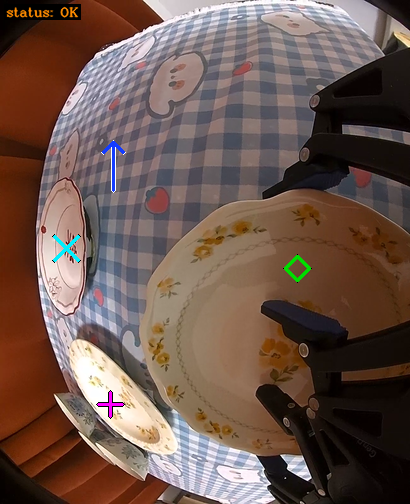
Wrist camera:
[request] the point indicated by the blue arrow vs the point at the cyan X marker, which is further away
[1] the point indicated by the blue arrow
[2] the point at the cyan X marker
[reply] [2]
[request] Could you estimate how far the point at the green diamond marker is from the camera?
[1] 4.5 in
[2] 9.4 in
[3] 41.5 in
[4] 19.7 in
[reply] [1]
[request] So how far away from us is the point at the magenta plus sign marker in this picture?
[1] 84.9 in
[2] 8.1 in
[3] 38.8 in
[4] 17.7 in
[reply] [2]
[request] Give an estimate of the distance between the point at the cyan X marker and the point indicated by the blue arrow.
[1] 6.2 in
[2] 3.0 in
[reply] [1]
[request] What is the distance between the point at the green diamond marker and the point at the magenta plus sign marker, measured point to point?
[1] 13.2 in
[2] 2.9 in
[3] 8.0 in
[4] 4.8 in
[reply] [1]
